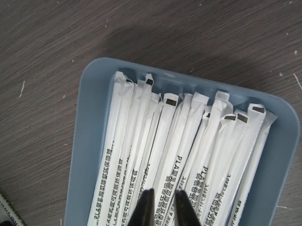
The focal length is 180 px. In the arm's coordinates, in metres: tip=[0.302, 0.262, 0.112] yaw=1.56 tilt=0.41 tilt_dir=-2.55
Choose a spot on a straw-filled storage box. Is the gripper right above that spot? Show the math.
Straw-filled storage box: pixel (281, 156)
Spot straight below the gripper: (192, 138)
Gap right in the picture ≈ 0.077 m
Gap up in the picture ≈ -0.003 m
Picture right, in the arm's axes = (cos(yaw), sin(yaw)) = (cos(1.56), sin(1.56)) = (0.011, 1.000)
Picture up, in the arm's axes = (-sin(yaw), cos(yaw)) = (-1.000, 0.011)
Move = gap right × picture right + gap up × picture up = 0.077 × (0.011, 1.000) + (-0.003) × (-1.000, 0.011) = (0.004, 0.077) m
Target = tip + move = (0.302, 0.262) + (0.004, 0.077) = (0.306, 0.339) m
Length of the move = √(0.004² + 0.077²) = 0.077 m
Lined up (within 0.02 m)? 0.077 ≥ 0.02, so no
